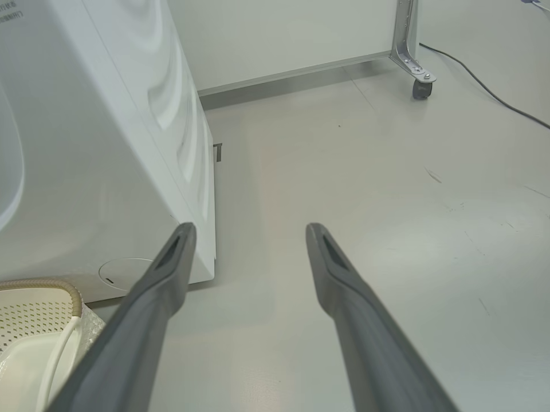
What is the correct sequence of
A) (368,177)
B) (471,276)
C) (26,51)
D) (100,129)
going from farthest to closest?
1. (368,177)
2. (471,276)
3. (100,129)
4. (26,51)

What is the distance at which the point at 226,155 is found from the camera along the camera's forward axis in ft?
2.308

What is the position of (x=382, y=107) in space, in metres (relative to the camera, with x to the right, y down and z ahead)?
(0.278, -0.256, 0.769)

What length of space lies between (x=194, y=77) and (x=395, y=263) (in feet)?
2.211

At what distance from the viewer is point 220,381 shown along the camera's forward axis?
1.219 feet

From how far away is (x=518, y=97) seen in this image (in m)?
0.740

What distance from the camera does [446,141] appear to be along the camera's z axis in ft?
2.168

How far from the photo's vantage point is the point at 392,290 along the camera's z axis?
0.446 metres

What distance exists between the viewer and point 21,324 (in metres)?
0.396

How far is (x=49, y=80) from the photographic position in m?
0.187

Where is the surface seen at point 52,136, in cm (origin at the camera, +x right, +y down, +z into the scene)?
(-19.2, -6.0, 21.8)

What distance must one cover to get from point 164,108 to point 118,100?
13.2 cm

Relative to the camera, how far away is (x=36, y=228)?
11.37 inches

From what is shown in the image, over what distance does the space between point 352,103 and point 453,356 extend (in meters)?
0.633

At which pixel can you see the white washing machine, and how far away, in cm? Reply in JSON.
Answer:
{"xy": [91, 143], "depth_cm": 23.1}

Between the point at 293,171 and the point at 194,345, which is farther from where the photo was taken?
the point at 293,171

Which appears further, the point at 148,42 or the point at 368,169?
the point at 368,169
